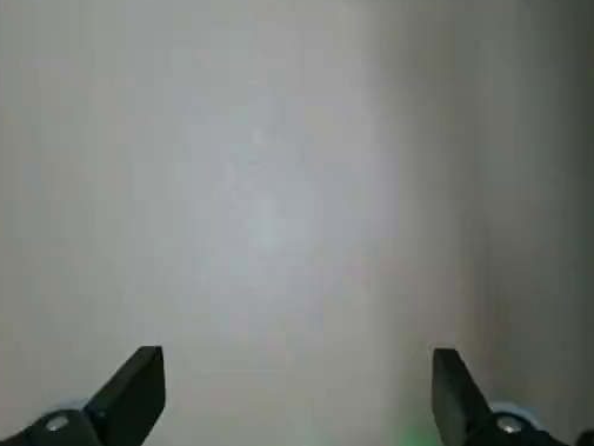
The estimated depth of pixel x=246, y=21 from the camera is 51.1 cm.
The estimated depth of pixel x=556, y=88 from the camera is 50.0 cm.
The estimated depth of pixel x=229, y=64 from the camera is 52.7 cm.
